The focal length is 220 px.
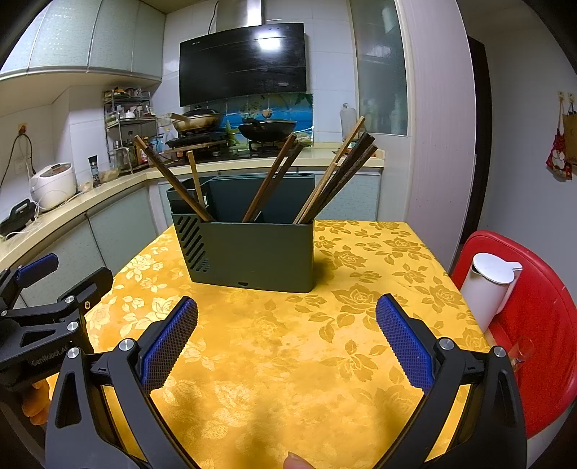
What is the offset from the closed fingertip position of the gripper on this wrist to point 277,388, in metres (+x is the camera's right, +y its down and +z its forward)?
(-0.011, 0.121, 0.063)

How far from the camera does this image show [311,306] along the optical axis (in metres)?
0.303

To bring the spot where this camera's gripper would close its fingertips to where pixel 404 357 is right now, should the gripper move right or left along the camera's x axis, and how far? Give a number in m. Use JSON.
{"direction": "right", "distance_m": 0.045}

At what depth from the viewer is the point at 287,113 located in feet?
4.347

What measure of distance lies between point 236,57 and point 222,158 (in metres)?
0.743

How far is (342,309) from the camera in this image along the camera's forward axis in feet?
0.963

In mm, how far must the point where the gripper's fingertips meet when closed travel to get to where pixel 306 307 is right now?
186

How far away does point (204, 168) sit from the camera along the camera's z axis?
3.191 feet

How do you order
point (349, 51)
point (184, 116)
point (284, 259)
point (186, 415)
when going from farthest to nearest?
point (349, 51)
point (184, 116)
point (284, 259)
point (186, 415)

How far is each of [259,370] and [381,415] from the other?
14.0 centimetres

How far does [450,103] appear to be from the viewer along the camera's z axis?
1.701 ft

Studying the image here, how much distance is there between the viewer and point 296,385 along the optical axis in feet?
0.639

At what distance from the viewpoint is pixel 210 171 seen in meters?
0.982

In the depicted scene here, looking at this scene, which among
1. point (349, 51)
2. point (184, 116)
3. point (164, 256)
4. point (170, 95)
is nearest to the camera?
point (164, 256)

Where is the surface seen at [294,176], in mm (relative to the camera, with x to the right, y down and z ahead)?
(11, -84, 300)

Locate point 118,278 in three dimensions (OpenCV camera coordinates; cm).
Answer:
(-35.0, 8.7, 36.0)

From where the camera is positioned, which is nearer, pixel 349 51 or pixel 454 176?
pixel 454 176

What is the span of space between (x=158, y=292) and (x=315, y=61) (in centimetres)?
156.3

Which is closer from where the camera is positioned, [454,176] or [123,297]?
[123,297]

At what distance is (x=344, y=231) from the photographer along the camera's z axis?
51.3 cm

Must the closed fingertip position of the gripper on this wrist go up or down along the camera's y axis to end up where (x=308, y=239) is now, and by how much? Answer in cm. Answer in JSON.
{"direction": "up", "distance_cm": 3.3}

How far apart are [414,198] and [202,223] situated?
71.4 cm

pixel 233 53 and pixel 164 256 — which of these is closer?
pixel 164 256

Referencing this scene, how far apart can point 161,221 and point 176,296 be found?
968mm

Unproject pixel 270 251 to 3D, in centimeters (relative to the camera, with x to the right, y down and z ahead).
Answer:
(-2.2, 2.0, 30.3)

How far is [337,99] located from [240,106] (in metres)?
0.656

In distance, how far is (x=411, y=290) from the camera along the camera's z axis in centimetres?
31.3
